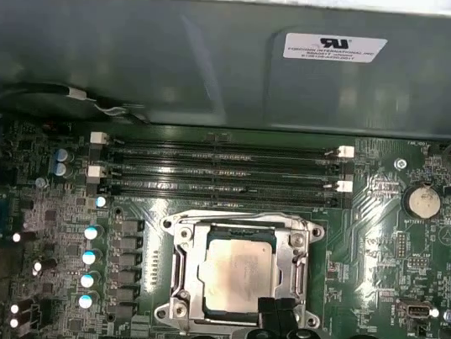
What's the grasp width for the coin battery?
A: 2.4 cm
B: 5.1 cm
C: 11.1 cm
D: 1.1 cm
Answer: A
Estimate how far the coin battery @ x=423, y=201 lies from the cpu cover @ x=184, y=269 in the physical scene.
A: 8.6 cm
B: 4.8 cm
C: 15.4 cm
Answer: C
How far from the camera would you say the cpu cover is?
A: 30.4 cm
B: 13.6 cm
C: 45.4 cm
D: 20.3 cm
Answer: D
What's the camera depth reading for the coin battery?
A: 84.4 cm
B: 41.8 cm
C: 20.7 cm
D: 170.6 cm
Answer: C
